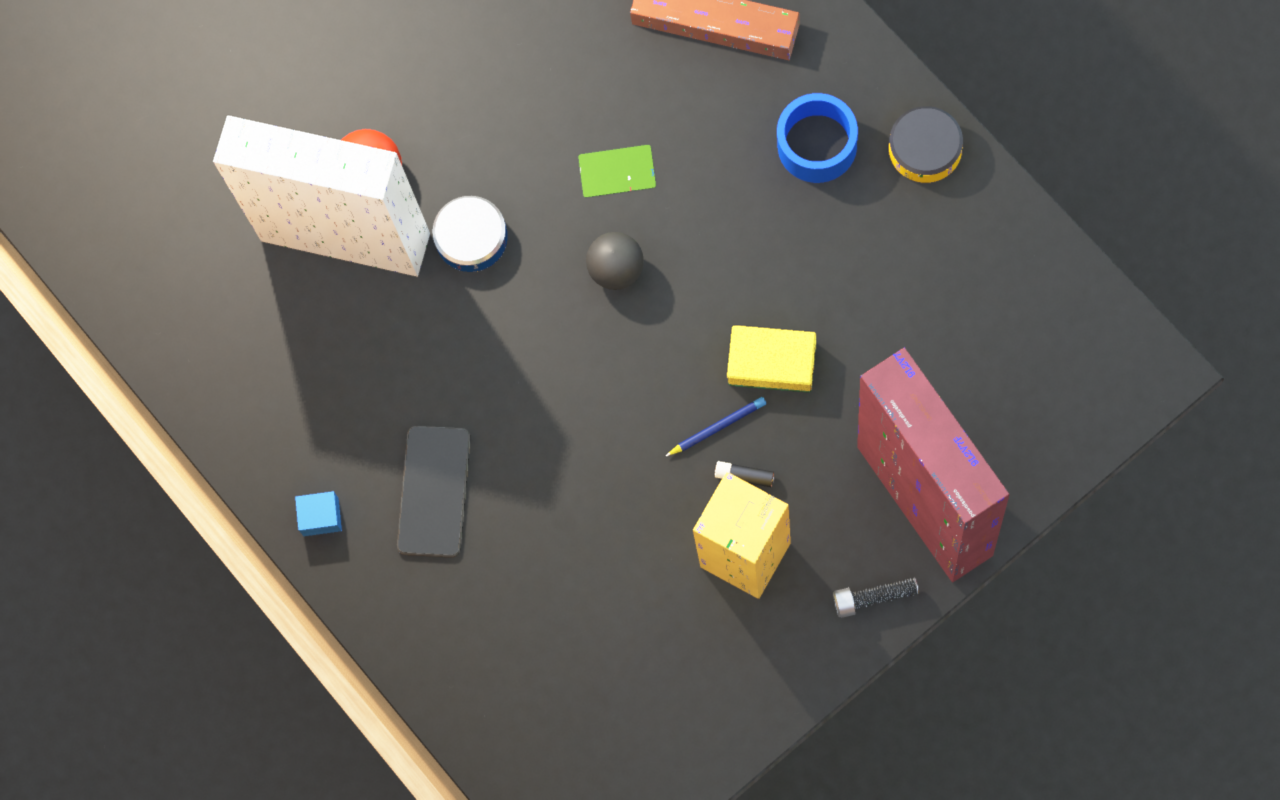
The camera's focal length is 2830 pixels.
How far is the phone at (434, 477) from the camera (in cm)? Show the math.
True span: about 15.0 cm
Edges: (428, 555), (439, 427)
Span in pixels = sqrt((439 - 428)^2 + (555 - 427)^2) = 128 px
Distance from the camera = focal length * true span / span in pixels = 2830 * 15.0 / 128 = 331.6 cm
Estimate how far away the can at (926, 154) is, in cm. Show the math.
True span: about 9.1 cm
Edges: (926, 106), (926, 182)
Span in pixels = 182 - 106 = 76 px
Distance from the camera = focal length * true span / span in pixels = 2830 * 9.1 / 76 = 338.9 cm
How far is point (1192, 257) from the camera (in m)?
4.167
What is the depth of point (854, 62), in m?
3.346
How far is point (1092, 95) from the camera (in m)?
4.244
